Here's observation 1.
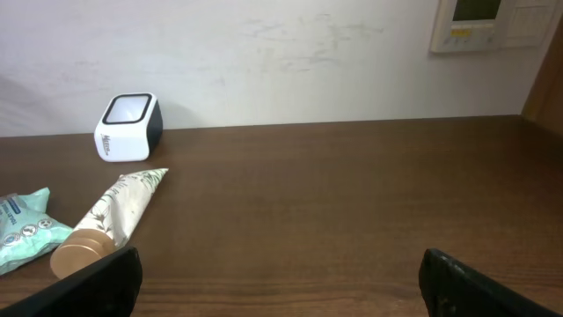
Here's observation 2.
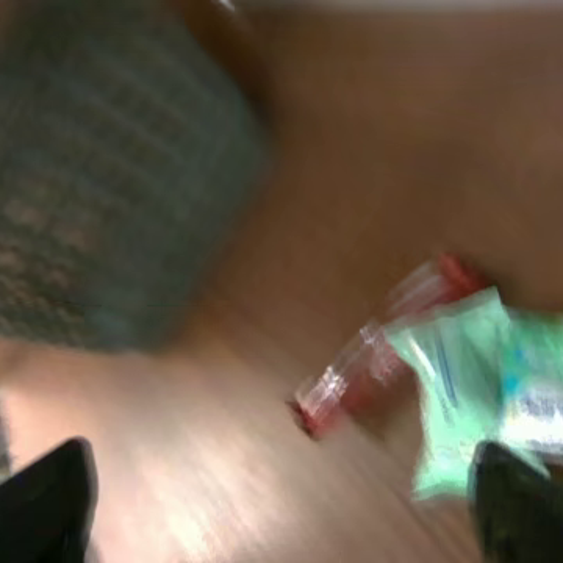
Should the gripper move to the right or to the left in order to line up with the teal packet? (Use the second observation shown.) Right.
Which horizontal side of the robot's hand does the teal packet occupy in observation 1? Left.
